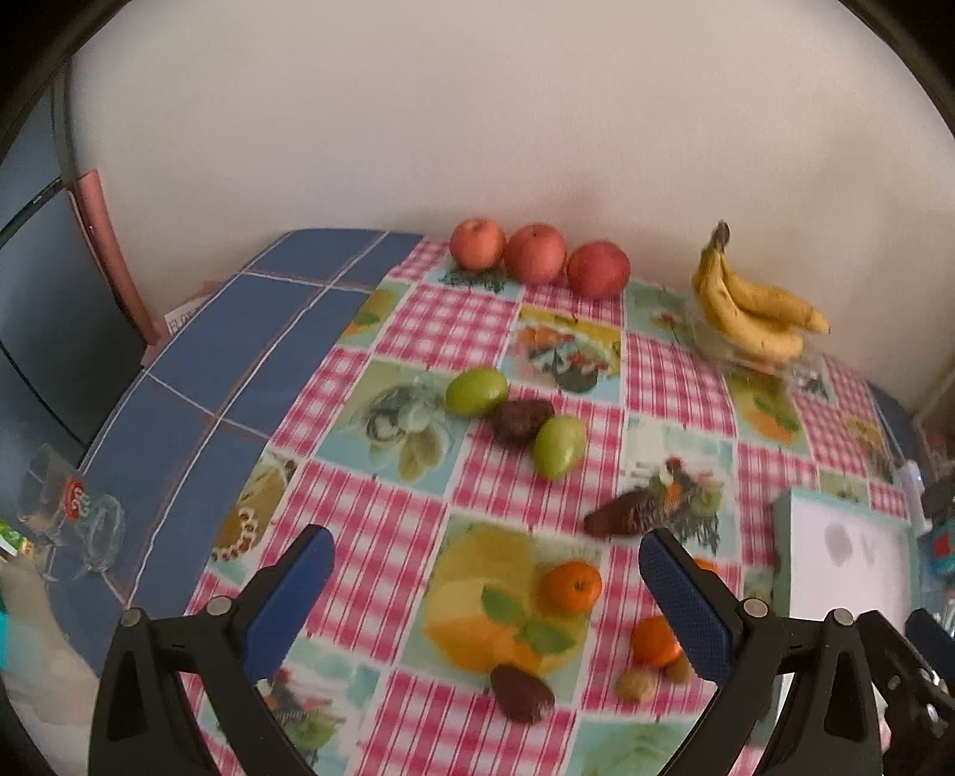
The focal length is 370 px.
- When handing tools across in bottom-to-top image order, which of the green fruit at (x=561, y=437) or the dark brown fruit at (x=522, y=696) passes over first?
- the dark brown fruit
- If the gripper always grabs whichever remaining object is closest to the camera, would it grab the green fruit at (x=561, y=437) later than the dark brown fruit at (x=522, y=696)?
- yes
